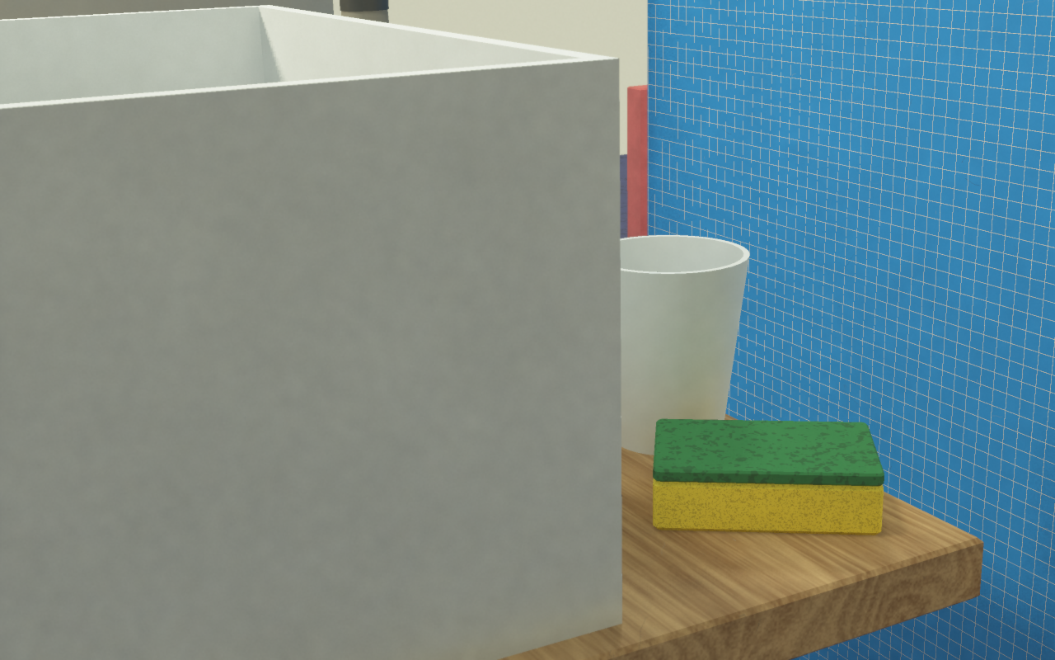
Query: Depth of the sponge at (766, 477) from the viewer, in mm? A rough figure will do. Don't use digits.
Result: six hundred fourteen millimetres
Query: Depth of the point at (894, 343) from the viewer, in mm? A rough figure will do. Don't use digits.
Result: one thousand one hundred sixty-five millimetres
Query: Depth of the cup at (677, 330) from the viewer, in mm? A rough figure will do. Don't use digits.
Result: six hundred eighty-five millimetres
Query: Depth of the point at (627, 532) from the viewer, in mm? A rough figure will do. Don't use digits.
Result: six hundred twenty-eight millimetres
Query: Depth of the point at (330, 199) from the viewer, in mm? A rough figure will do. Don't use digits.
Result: four hundred forty-eight millimetres
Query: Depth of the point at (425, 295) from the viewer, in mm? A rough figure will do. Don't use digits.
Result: four hundred seventy-two millimetres
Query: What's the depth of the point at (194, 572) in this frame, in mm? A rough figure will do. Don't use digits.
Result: four hundred fifty-eight millimetres
